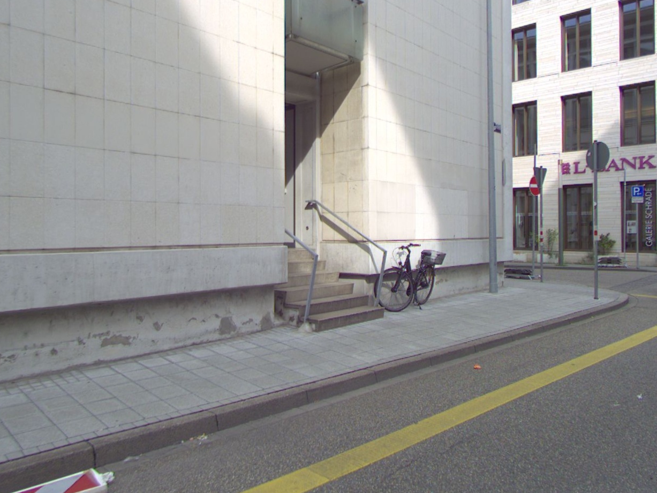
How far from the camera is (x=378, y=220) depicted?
9028 mm

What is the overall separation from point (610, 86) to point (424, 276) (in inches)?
757

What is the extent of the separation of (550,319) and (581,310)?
53.3 inches

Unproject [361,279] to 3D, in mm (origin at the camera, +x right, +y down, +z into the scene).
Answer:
(543, 539, 9108)

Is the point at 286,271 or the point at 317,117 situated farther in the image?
the point at 317,117

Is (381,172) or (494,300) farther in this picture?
(494,300)

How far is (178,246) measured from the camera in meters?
5.98

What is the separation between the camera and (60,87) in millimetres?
4913

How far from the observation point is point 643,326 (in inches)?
341

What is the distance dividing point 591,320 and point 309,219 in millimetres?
4978

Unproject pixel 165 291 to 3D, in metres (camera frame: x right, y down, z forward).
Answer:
(-1.84, 0.49, 5.87)

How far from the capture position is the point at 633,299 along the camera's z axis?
11998 millimetres

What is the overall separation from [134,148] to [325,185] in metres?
4.43

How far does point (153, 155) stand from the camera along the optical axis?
574 centimetres

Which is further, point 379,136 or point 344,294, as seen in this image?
point 379,136

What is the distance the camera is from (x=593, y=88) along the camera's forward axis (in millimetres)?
25050

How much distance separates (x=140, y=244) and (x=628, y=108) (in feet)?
81.7

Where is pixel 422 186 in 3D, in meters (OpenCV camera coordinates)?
(1.74, -1.08, 10.10)

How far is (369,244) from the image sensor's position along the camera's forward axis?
8.88m

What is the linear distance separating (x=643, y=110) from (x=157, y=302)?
24.6 meters

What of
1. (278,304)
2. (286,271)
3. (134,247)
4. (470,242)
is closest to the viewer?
(134,247)

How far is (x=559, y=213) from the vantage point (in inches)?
1027

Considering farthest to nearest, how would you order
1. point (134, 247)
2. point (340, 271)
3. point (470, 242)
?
point (470, 242) → point (340, 271) → point (134, 247)
